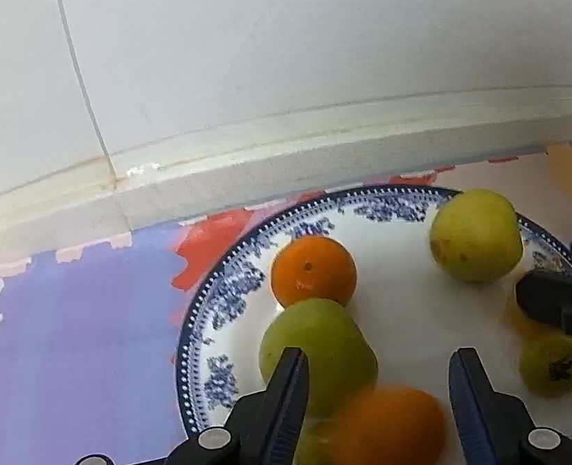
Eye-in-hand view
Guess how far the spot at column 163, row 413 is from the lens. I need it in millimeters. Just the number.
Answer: 185
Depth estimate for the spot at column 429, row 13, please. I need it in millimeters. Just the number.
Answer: 220
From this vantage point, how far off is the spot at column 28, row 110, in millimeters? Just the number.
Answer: 222
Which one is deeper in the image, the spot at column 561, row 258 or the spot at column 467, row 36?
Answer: spot at column 467, row 36
